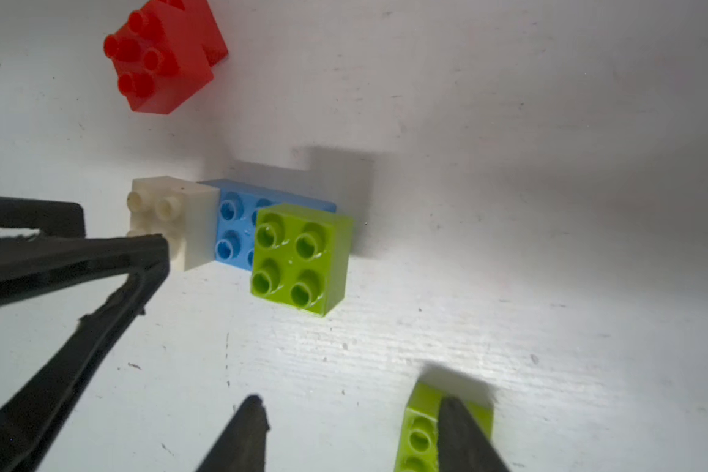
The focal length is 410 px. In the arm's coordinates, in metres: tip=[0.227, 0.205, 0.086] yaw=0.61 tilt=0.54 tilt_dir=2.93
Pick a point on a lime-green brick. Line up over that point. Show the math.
Lime-green brick: pixel (303, 237)
Going straight down, the gripper lands at: (418, 303)
Offset right in the picture ≈ -0.033 m
Offset up in the picture ≈ 0.029 m
Picture right, in the arm's axes = (cos(yaw), sin(yaw)) = (cos(0.61), sin(0.61)) = (0.820, 0.573)
Picture up, in the arm's axes = (-sin(yaw), cos(yaw)) = (-0.573, 0.820)
Move = offset right · picture right + offset up · picture up = -0.033 · (0.820, 0.573) + 0.029 · (-0.573, 0.820) = (-0.044, 0.005) m
New position = tip + move = (0.227, 0.205) + (-0.044, 0.005) = (0.183, 0.210) m
Distance to move = √((-0.044)² + 0.005²) = 0.044 m
Lined up before the move (within 0.02 m)? 0.044 ≥ 0.02, so no
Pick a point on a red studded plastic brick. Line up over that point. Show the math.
Red studded plastic brick: pixel (164, 41)
Going straight down, the gripper lands at: (418, 303)
Offset right in the picture ≈ -0.094 m
Offset up in the picture ≈ 0.098 m
Picture right, in the arm's axes = (cos(yaw), sin(yaw)) = (cos(0.61), sin(0.61)) = (0.820, 0.573)
Picture up, in the arm's axes = (-sin(yaw), cos(yaw)) = (-0.573, 0.820)
Move = offset right · picture right + offset up · picture up = -0.094 · (0.820, 0.573) + 0.098 · (-0.573, 0.820) = (-0.133, 0.026) m
New position = tip + move = (0.227, 0.205) + (-0.133, 0.026) = (0.094, 0.231) m
Distance to move = √((-0.133)² + 0.026²) = 0.136 m
Lined up before the move (within 0.02 m)? 0.136 ≥ 0.02, so no
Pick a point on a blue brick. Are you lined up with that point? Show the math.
Blue brick: pixel (242, 196)
Going straight down, the gripper lands at: (418, 303)
Offset right in the picture ≈ -0.070 m
Offset up in the picture ≈ 0.041 m
Picture right, in the arm's axes = (cos(yaw), sin(yaw)) = (cos(0.61), sin(0.61)) = (0.820, 0.573)
Picture up, in the arm's axes = (-sin(yaw), cos(yaw)) = (-0.573, 0.820)
Move = offset right · picture right + offset up · picture up = -0.070 · (0.820, 0.573) + 0.041 · (-0.573, 0.820) = (-0.081, -0.006) m
New position = tip + move = (0.227, 0.205) + (-0.081, -0.006) = (0.146, 0.199) m
Distance to move = √((-0.081)² + (-0.006)²) = 0.081 m
Lined up (within 0.02 m)? 0.081 ≥ 0.02, so no
